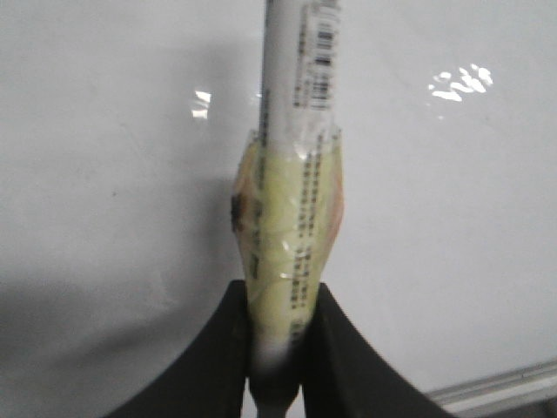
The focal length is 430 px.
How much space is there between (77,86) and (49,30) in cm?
1.6

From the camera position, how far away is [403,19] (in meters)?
0.142

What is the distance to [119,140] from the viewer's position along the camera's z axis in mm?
131

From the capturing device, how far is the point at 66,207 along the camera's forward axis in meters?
0.133

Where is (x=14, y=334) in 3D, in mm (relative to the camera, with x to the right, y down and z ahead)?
(-86, 46, 140)

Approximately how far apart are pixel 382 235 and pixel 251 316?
86 millimetres

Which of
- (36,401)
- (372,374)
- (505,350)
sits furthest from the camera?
(505,350)

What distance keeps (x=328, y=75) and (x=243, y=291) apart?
0.180ft

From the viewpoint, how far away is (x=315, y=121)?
0.081 metres

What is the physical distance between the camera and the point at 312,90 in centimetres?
7.9

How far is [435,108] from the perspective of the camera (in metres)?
0.155

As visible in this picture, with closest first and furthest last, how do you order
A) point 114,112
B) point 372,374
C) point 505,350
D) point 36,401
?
point 372,374
point 114,112
point 36,401
point 505,350

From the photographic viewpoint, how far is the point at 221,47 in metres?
0.129

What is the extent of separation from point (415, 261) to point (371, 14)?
0.312ft

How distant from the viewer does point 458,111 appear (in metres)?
0.158

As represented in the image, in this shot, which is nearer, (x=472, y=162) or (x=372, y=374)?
(x=372, y=374)

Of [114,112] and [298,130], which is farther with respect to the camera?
[114,112]

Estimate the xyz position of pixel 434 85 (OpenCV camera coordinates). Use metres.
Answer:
(0.055, -0.037, 0.152)

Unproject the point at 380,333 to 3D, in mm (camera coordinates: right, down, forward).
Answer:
(42, 59, 180)

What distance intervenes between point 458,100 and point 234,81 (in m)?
0.082

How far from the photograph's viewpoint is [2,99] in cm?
12.0

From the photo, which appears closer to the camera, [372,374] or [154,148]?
[372,374]

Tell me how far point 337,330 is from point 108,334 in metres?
0.096
